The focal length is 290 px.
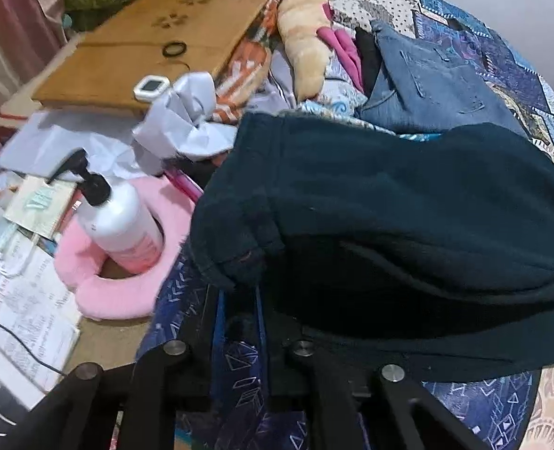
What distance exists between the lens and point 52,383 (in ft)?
0.801

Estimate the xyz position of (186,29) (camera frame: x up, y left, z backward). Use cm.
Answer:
(36.9, 15.9, -43.4)

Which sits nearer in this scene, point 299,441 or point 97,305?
point 299,441

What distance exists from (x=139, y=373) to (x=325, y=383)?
0.048 meters

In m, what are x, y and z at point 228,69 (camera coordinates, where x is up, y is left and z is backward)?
(0.267, 0.077, -0.440)

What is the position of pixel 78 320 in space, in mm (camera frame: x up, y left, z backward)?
(-125, 247, -291)

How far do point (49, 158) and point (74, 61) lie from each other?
0.195 meters

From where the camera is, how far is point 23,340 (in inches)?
10.17

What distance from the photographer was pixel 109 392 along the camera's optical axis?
58 mm

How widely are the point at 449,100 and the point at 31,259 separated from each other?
2.117 feet

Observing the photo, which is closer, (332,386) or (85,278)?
(332,386)

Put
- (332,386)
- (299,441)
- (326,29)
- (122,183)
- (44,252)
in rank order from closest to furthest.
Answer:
(332,386)
(299,441)
(122,183)
(44,252)
(326,29)

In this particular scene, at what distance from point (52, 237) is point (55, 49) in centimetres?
125.7

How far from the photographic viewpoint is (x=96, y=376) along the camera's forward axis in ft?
0.194

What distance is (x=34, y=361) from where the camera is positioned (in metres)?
0.250

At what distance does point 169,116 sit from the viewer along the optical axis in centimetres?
30.3

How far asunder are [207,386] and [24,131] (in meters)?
0.651

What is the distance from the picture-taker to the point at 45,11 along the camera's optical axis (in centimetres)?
73.6

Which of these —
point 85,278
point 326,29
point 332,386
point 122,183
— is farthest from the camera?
point 326,29

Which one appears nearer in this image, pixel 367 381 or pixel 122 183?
pixel 367 381

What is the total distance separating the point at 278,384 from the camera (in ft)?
0.220

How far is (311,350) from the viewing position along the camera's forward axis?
77 mm

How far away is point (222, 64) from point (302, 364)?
0.439 metres
